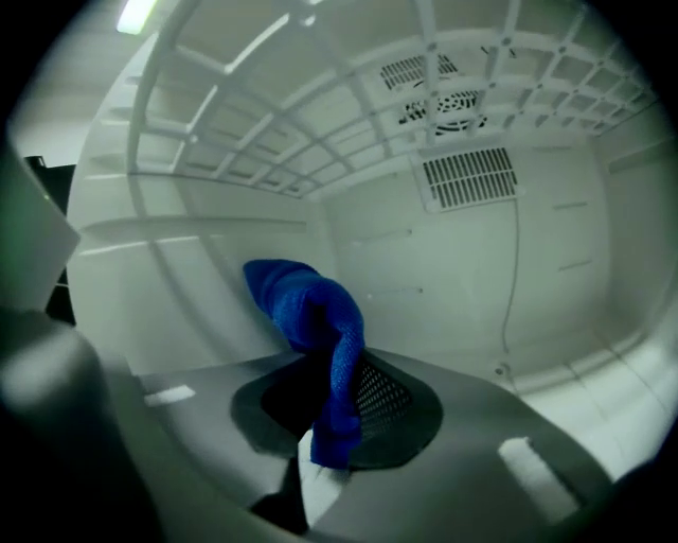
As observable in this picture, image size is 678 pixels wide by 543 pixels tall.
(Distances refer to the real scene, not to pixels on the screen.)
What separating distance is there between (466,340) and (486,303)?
0.045 m

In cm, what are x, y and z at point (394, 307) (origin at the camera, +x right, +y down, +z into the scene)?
(5.7, 4.2, 16.7)

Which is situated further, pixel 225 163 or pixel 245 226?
pixel 245 226

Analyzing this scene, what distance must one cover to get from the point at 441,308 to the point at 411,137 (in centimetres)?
16.9

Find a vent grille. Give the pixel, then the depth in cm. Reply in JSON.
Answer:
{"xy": [463, 176], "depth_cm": 11.7}

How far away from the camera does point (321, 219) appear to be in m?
0.186

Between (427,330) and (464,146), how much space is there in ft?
0.620

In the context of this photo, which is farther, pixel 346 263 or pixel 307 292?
pixel 346 263

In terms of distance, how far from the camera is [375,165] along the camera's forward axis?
0.495 ft

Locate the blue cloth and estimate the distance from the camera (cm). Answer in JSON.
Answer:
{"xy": [313, 313], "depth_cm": 8.8}

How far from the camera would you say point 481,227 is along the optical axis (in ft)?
0.389

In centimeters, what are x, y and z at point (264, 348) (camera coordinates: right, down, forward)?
(-5.9, 6.1, 10.8)

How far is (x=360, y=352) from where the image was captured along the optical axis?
8.8 cm

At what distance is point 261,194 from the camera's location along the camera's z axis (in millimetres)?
124

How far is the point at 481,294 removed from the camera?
4.96 inches

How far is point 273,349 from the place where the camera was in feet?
0.374

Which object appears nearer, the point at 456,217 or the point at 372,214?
the point at 456,217

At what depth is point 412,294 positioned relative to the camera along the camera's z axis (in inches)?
6.17

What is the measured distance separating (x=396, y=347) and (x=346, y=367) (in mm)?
111
